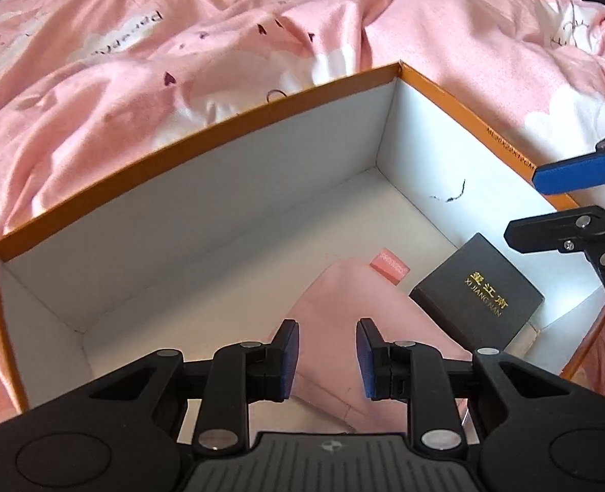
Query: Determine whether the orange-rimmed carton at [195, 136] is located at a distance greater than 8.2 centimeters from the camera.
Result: Yes.
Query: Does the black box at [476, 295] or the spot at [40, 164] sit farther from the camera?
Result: That's the spot at [40, 164].
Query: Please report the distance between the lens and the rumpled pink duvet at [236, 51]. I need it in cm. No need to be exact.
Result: Estimated at 32 centimeters.
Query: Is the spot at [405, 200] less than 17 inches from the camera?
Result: Yes.
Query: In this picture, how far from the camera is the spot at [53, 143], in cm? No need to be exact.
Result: It's about 30 centimeters away.
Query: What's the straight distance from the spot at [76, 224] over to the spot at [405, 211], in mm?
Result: 253 millimeters
